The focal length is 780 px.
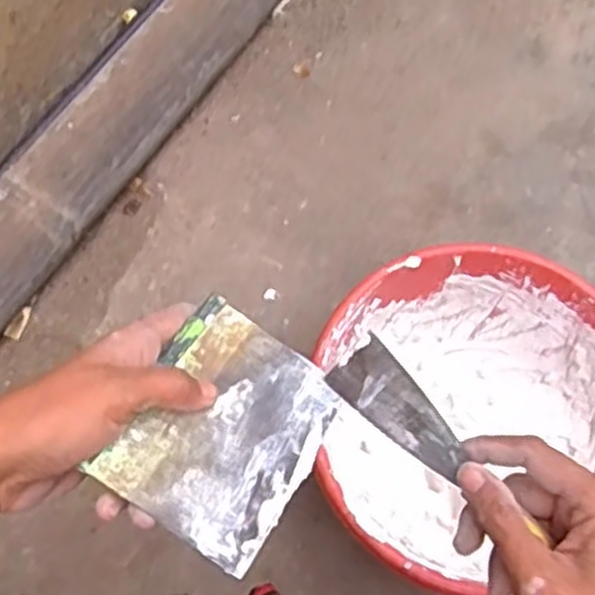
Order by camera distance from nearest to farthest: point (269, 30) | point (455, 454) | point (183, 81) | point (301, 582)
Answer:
point (455, 454) → point (301, 582) → point (183, 81) → point (269, 30)

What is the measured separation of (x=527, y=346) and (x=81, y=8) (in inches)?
19.22

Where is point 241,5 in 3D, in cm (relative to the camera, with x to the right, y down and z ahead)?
(-5.5, -28.7, 75.6)

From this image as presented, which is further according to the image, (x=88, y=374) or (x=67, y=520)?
(x=67, y=520)

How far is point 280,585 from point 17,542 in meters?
0.216

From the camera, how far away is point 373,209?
0.748 m

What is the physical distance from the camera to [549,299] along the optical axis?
2.130 feet

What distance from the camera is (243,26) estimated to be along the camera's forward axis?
76.2 cm

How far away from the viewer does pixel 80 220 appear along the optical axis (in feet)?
2.271

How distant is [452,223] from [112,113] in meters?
0.330

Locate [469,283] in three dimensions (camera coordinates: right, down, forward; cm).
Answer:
(14.6, -1.2, 66.3)

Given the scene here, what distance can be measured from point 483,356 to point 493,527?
1.114 ft

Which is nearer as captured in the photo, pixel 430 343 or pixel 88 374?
pixel 88 374

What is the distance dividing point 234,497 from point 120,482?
0.168ft

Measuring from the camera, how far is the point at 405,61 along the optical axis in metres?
0.808

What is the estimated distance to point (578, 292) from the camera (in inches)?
24.42

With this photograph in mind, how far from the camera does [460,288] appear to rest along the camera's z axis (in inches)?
26.39

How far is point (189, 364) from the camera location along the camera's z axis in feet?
1.289

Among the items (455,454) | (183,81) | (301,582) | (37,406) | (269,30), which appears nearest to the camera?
(37,406)

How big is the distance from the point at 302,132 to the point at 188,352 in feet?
1.429

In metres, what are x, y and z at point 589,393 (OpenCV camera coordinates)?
(0.241, 0.079, 0.649)

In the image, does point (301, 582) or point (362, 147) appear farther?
point (362, 147)

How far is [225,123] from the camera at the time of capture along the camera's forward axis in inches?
30.79
